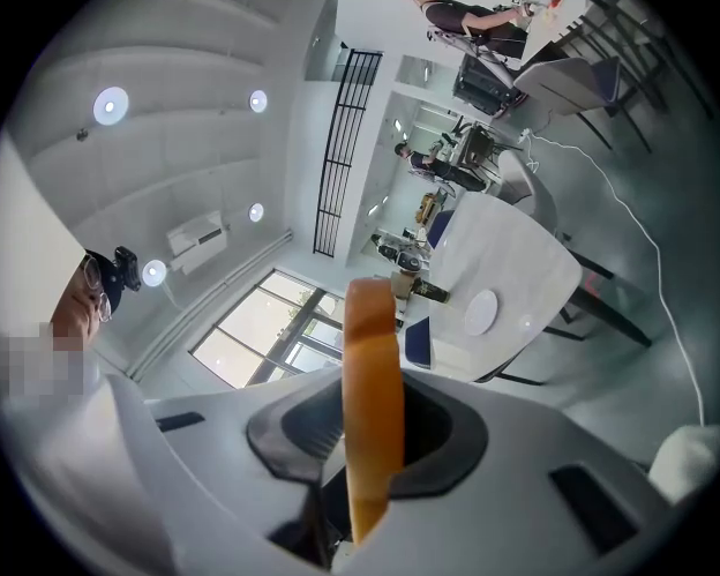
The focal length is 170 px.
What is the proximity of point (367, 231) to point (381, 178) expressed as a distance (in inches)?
84.93

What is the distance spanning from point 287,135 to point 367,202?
10.720ft

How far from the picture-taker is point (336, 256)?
618.1 cm

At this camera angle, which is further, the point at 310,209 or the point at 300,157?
the point at 310,209

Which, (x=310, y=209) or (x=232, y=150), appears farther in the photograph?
(x=310, y=209)

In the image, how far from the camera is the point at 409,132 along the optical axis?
4.240 meters

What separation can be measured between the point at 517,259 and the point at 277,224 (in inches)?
273.21

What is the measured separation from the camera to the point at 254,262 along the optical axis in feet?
15.905

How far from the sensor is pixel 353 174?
424.2cm

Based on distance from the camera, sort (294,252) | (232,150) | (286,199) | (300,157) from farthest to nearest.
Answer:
(294,252) → (286,199) → (300,157) → (232,150)

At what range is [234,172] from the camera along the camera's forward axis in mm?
3521

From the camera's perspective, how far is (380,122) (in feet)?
10.487

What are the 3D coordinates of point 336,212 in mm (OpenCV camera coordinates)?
(-761, -2373, 5231)

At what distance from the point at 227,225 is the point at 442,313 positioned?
562.2 centimetres

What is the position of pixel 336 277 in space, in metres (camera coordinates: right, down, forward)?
(-0.780, -0.342, 5.700)

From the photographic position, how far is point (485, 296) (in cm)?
50.8

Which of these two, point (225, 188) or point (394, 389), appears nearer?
point (394, 389)

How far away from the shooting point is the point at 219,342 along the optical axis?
3.620m

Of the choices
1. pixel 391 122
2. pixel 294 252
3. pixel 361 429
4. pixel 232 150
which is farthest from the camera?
pixel 294 252

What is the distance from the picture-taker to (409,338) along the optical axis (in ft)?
3.047

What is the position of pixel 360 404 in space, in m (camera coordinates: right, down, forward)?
(0.000, 0.050, 0.067)

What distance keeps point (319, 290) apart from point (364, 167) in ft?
12.491

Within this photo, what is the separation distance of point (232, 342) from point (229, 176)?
4.218 meters
